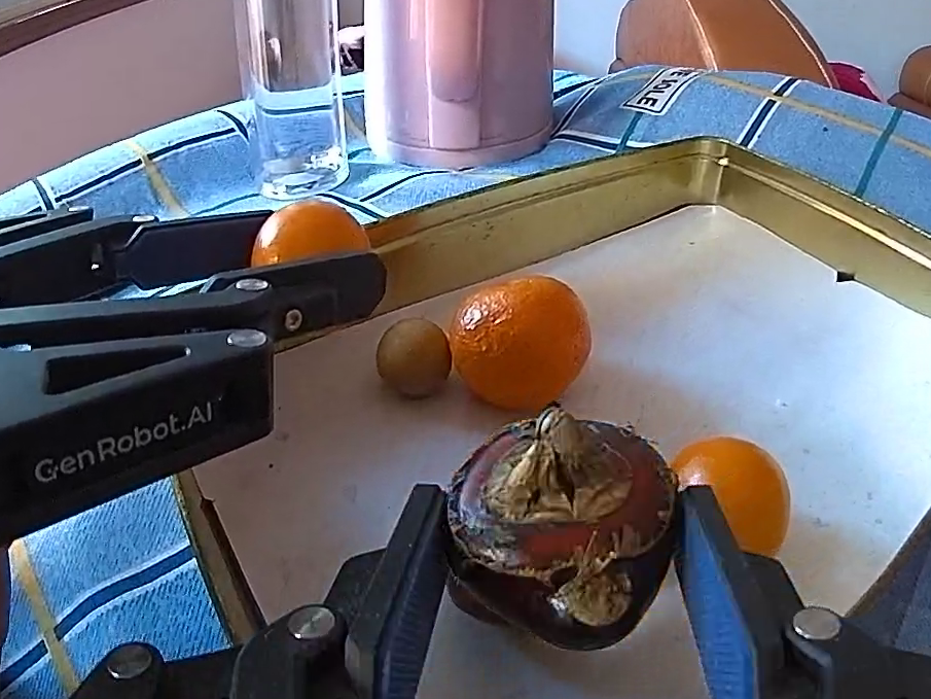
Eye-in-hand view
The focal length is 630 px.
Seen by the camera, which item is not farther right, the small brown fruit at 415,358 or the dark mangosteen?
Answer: the small brown fruit
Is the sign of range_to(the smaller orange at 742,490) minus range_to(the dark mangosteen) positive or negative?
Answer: positive
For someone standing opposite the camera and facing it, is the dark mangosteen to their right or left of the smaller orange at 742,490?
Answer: right
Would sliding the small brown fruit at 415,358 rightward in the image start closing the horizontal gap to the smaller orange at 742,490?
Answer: yes
